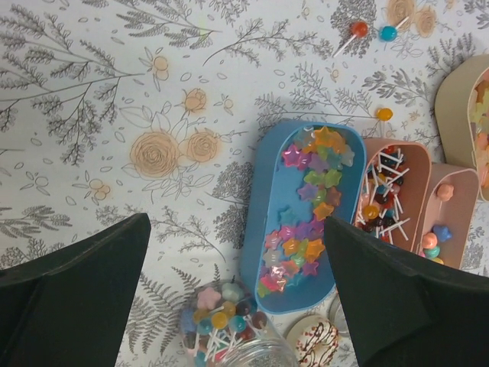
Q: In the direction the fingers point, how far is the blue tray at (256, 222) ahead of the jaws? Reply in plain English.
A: Projected onto the approach axis, the distance from the fingertips to the blue tray at (256, 222) comes to 6.9 cm.
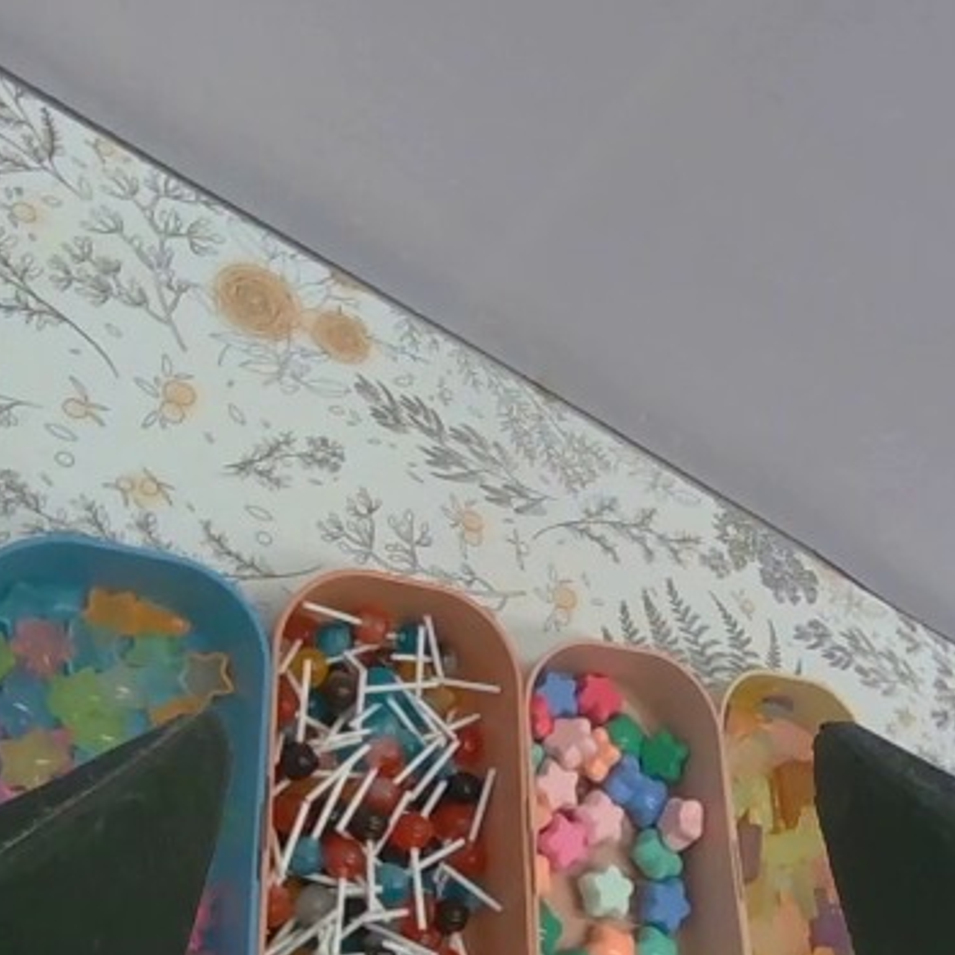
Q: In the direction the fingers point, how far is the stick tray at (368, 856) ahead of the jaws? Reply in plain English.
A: Projected onto the approach axis, the distance from the fingertips to the stick tray at (368, 856) comes to 8.2 cm.
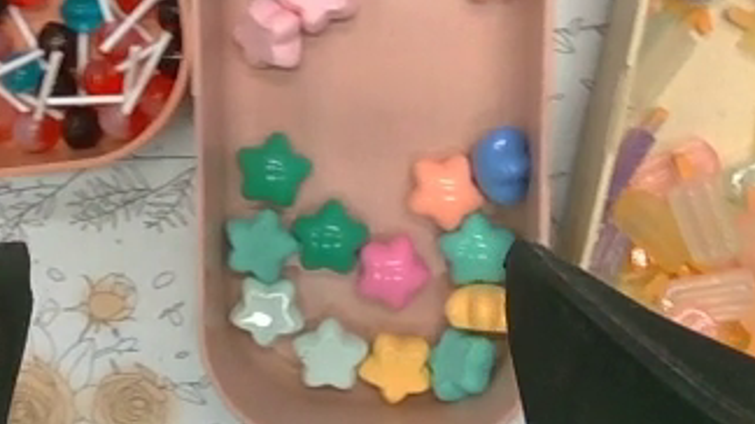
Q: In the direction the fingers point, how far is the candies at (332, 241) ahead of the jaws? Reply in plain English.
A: Projected onto the approach axis, the distance from the fingertips to the candies at (332, 241) comes to 8.4 cm.
